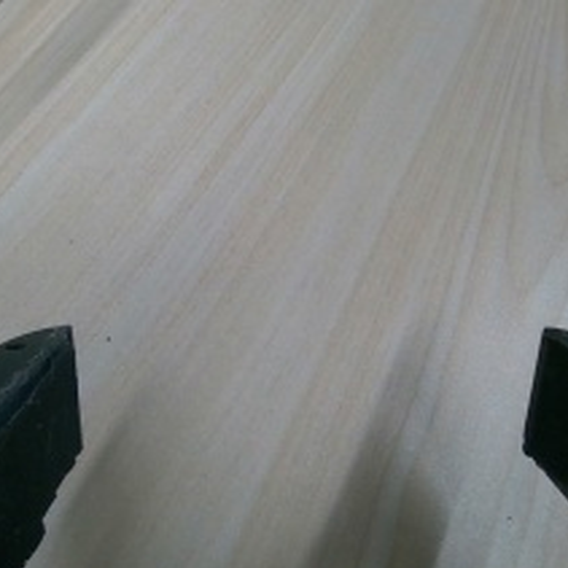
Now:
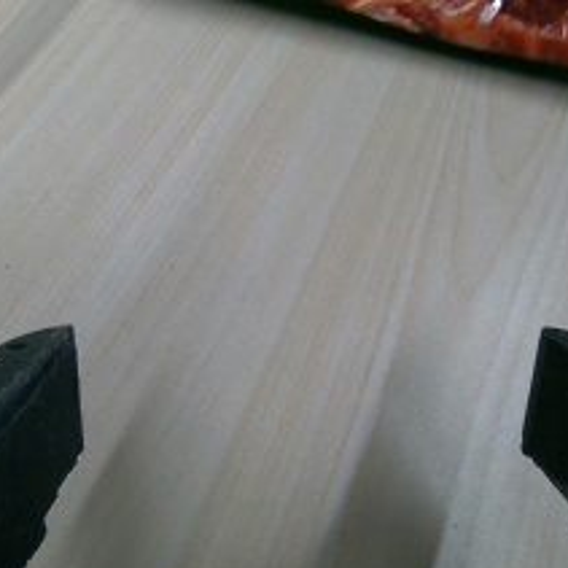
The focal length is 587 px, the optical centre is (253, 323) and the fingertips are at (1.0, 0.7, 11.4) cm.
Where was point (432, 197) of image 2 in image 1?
[486, 197]
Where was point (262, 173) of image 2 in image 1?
[321, 164]
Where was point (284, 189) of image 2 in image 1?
[342, 181]
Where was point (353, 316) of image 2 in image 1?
[411, 307]
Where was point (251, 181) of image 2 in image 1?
[311, 171]
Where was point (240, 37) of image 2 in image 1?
[298, 34]
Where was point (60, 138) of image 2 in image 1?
[124, 119]
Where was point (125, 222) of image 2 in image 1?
[187, 203]
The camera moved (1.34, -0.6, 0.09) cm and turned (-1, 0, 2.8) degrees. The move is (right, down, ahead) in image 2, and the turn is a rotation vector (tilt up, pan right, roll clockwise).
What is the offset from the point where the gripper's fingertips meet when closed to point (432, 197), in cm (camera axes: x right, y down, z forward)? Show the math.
In image 1: (486, 197)
Lens distortion: small
Without the rotation = (486, 197) rotated by (1, 0, -2.8) degrees = (480, 175)
Shift in x = 480 - 432 = 48 px
Pixels from centre = 480 - 253 = 227 px
Depth = (focal length * move right - pixels from centre * move ahead) / shift = (587 * 1.34 - 227 * 0.09) / 48 = (786.58 - 20.43) / 48 = 766.15 / 48 = 16.0 cm
Right of the camera = (x - centre x) * depth / focal length = (432 - 253) * 16.0 / 587 = 4.9 cm
Down from the camera = (y - centre y) * depth / focal length = (197 - 323) * 16.0 / 587 = -3.4 cm
Offset = (right, down, depth) - fingertips = (4.9, -3.4, 16.0) - (1.0, 0.7, 11.4) = (3.9, -4.1, 4.6) cm
Would closing now pinch that exact spot? no
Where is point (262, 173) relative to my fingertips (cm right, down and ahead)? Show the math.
In image 1: (321, 164)
Lens distortion: small
Without the rotation = (321, 164) rotated by (1, 0, -2.8) degrees = (313, 150)
Shift in x = 313 - 262 = 51 px
Pixels from centre = 313 - 253 = 60 px
Depth = (focal length * move right - pixels from centre * move ahead) / shift = (587 * 1.34 - 60 * 0.09) / 51 = (786.58 - 5.4) / 51 = 781.18 / 51 = 15.3 cm
Right of the camera = (x - centre x) * depth / focal length = (262 - 253) * 15.3 / 587 = 0.2 cm
Down from the camera = (y - centre y) * depth / focal length = (173 - 323) * 15.3 / 587 = -3.9 cm
Offset = (right, down, depth) - fingertips = (0.2, -3.9, 15.3) - (1.0, 0.7, 11.4) = (-0.8, -4.6, 3.9) cm
Would closing now pinch that exact spot? no
